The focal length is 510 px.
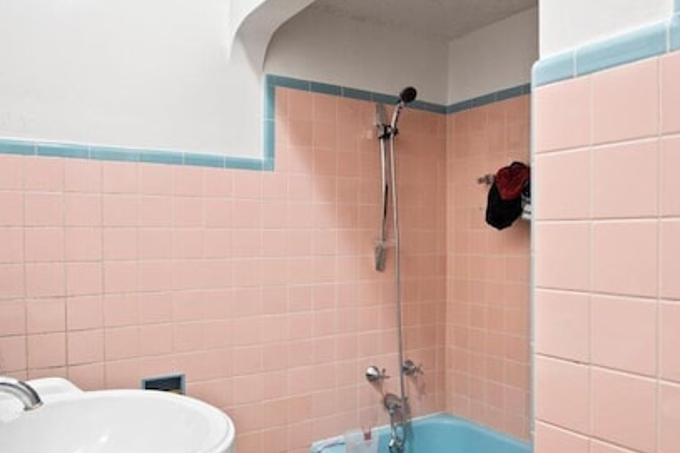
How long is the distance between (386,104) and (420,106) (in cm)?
20

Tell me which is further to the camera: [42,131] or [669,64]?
[42,131]

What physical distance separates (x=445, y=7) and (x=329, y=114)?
69 centimetres

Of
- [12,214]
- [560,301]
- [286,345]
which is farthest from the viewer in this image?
[286,345]

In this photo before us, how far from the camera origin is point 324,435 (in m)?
2.24

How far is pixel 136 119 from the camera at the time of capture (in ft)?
6.27

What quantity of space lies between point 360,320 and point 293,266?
416 millimetres

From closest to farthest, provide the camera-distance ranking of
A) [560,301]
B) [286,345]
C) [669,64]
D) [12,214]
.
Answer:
[669,64]
[560,301]
[12,214]
[286,345]

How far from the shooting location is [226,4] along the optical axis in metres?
2.06

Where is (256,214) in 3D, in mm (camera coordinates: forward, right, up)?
(2109, -326, 44)

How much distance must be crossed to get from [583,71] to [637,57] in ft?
0.30

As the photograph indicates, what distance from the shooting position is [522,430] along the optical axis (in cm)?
217

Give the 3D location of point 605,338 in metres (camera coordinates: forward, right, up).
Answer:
(0.83, 0.46, -0.19)

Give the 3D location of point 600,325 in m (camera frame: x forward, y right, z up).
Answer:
(0.84, 0.45, -0.17)

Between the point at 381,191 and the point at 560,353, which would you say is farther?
the point at 381,191

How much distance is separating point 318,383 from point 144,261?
2.86 ft

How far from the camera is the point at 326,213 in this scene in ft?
7.42

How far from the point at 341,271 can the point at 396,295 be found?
32 centimetres

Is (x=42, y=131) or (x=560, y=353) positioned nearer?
(x=560, y=353)

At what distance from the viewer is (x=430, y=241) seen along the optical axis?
2554mm

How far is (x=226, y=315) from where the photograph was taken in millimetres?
2043

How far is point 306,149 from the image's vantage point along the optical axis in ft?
7.30

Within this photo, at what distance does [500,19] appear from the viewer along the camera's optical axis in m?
2.32
